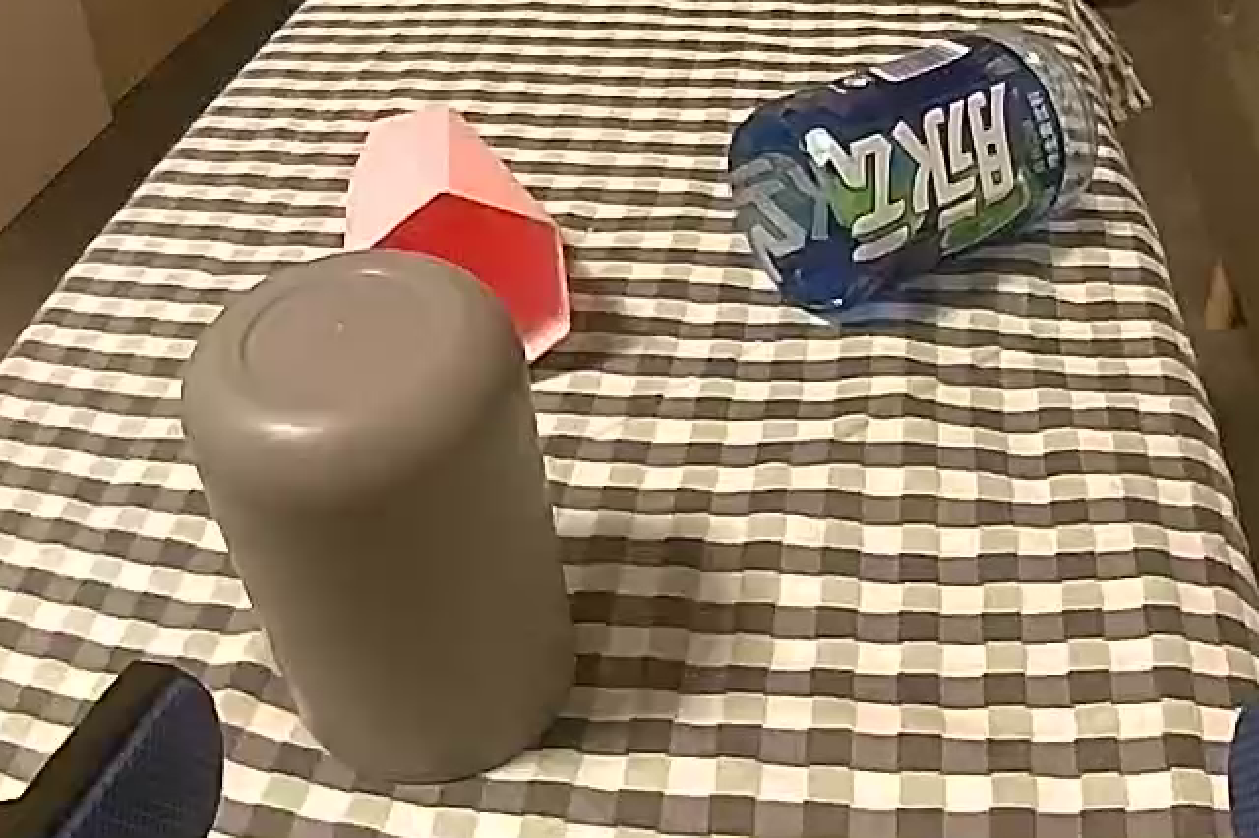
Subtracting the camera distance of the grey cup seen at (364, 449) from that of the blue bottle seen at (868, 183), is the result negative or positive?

positive

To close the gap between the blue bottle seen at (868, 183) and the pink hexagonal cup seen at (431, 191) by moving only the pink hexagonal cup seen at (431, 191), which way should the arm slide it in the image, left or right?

right

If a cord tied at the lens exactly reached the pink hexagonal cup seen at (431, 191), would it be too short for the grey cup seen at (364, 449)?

no

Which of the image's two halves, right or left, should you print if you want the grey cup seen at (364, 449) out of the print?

right

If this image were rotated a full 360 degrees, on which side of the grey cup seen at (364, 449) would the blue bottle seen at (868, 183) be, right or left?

right

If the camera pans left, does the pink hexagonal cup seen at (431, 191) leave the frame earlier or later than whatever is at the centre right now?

later

